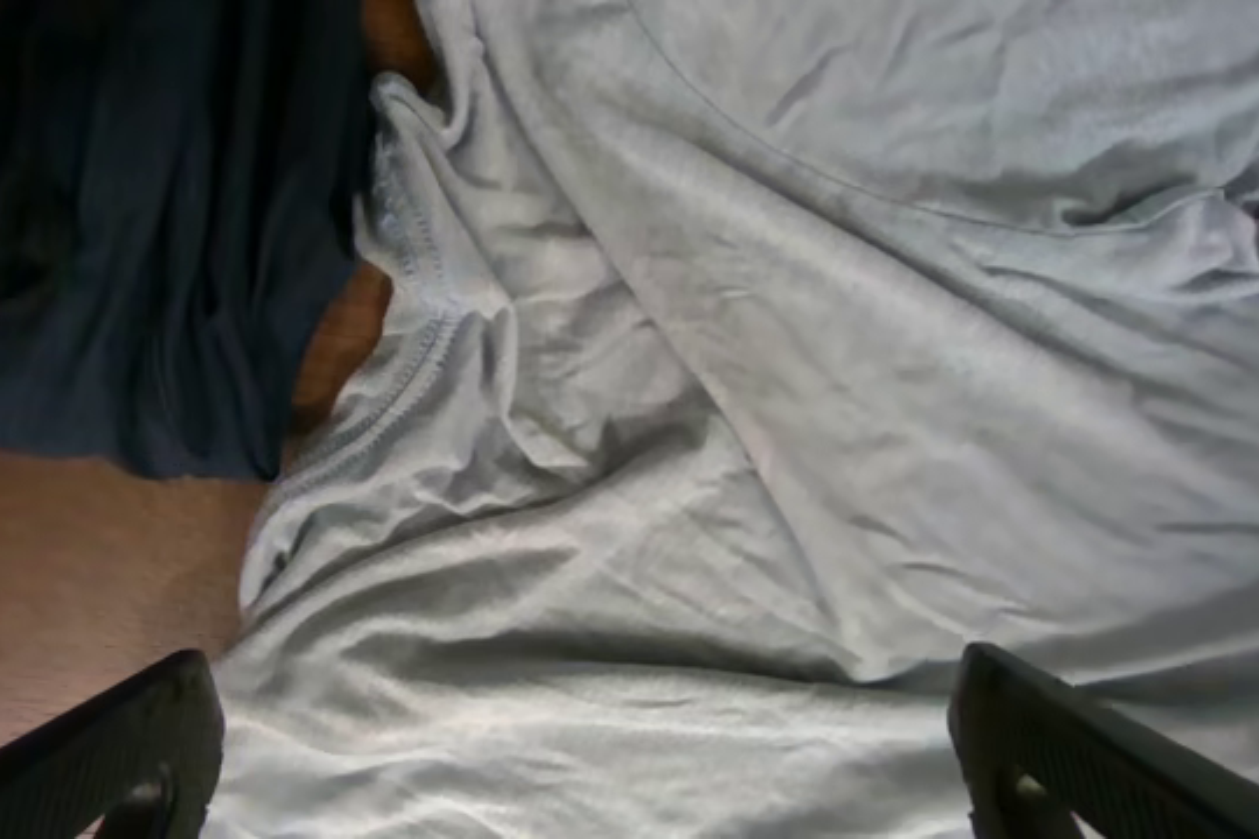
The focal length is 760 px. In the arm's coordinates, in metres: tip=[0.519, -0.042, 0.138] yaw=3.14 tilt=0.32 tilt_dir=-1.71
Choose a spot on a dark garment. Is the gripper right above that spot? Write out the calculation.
Dark garment: pixel (57, 234)
Going straight down, the gripper lands at: (569, 466)
Gap right in the image ≈ -0.121 m
Gap up in the image ≈ 0.065 m
Image right, in the arm's axes = (cos(yaw), sin(yaw)) = (cos(3.14), sin(3.14)) = (-1.000, 0.002)
Image up, in the arm's axes = (-sin(yaw), cos(yaw)) = (-0.002, -1.000)
Move = gap right × image right + gap up × image up = -0.121 × (-1.000, 0.002) + 0.065 × (-0.002, -1.000) = (0.121, -0.065) m
Target = tip + move = (0.519, -0.042) + (0.121, -0.065) = (0.640, -0.107) m
Length of the move = √(0.121² + (-0.065)²) = 0.137 m
Lined up (within 0.02 m)? 0.137 ≥ 0.02, so no
